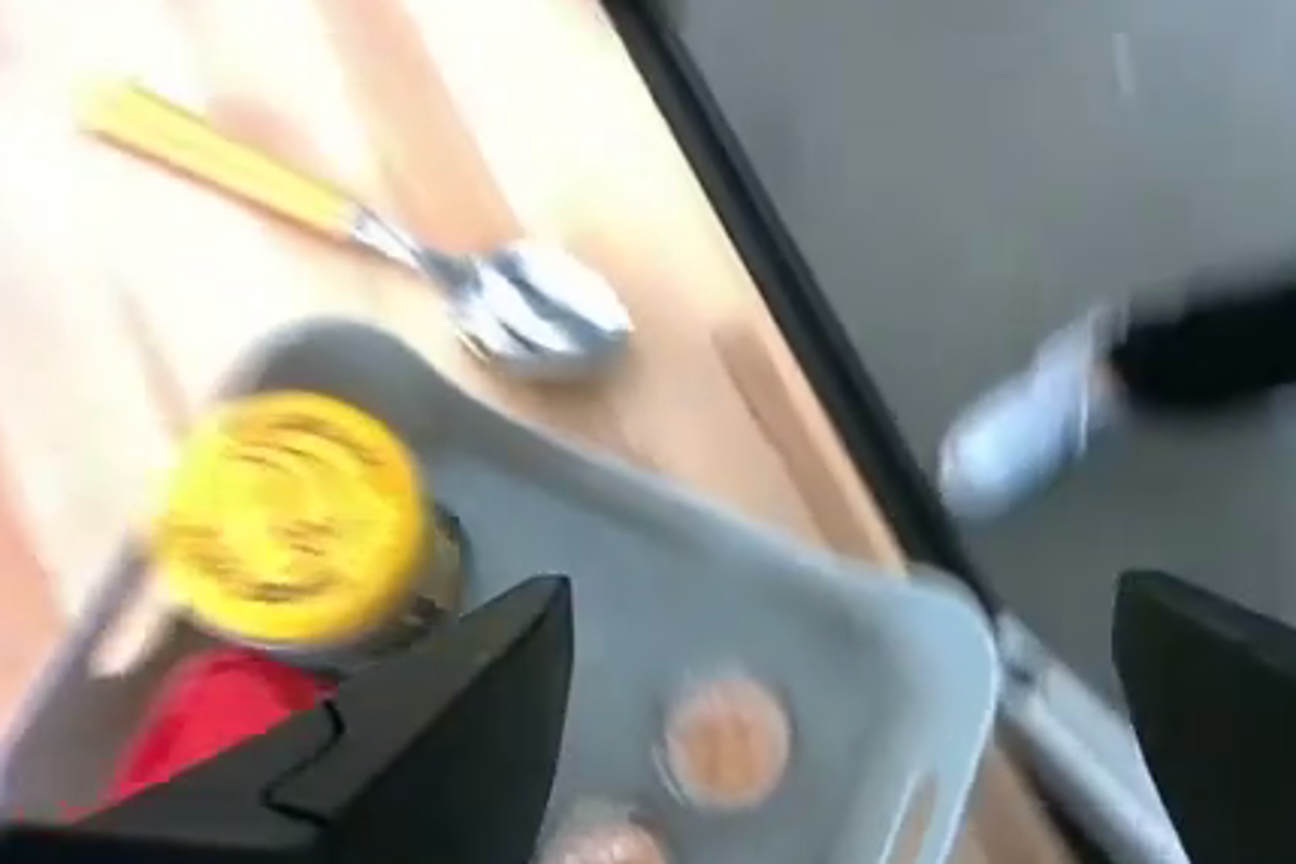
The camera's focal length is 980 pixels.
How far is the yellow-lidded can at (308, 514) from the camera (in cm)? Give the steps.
Actual span ≈ 5.0 cm
Edges: (308, 394), (308, 651)
Span in the image = 651 - 394 = 257 px
Depth = focal length * actual span / span in the image = 980 * 5.0 / 257 = 19.1 cm
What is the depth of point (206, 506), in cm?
18.2
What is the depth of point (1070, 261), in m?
1.33
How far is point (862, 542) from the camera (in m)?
0.32
